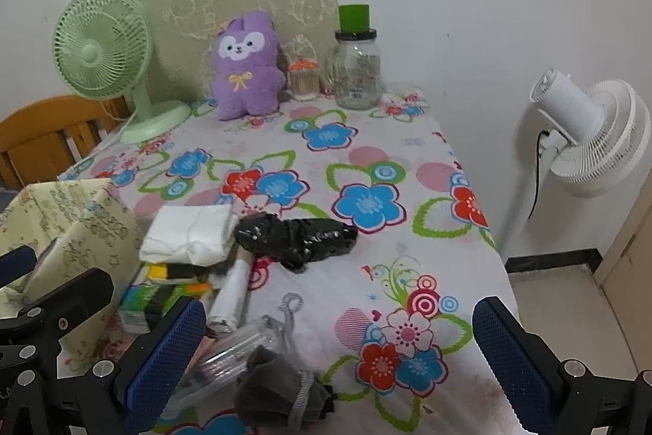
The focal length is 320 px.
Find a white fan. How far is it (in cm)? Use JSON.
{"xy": [600, 136], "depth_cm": 46.4}
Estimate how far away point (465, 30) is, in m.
0.57
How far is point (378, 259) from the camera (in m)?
0.29
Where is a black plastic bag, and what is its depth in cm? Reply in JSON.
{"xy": [294, 242], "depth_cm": 28.1}
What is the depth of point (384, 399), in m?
0.19
